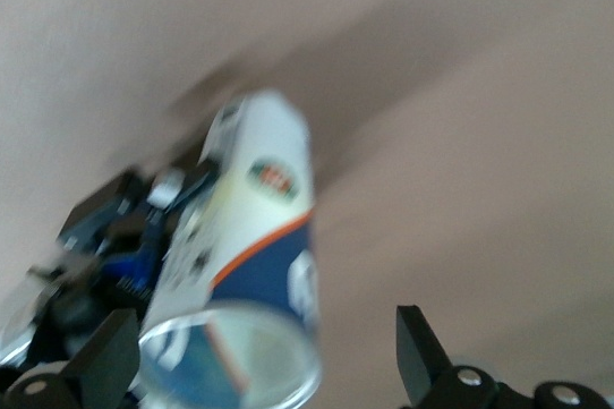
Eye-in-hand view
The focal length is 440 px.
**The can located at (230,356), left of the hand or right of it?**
Left for the can located at (230,356).

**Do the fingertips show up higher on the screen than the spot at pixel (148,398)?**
Yes.

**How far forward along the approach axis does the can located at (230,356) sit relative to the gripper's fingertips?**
Approximately 2.1 cm.

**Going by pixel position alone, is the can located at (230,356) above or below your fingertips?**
In the image, the can located at (230,356) is below the fingertips.

